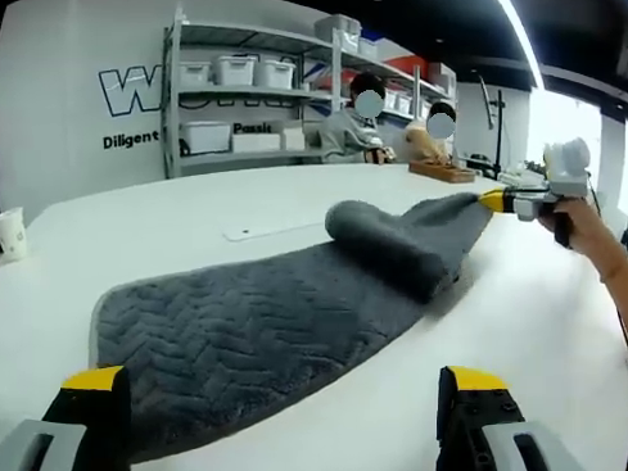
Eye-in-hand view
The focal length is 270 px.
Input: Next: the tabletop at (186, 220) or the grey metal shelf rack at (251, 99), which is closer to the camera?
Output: The tabletop
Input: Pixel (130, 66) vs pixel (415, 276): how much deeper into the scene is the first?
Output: 1.40 m
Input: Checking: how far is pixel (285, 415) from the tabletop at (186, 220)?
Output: 0.41 m
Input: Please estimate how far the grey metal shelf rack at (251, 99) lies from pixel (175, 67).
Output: 1.14 m
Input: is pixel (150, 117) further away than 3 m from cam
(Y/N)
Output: N
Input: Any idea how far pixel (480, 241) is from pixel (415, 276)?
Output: 0.29 m
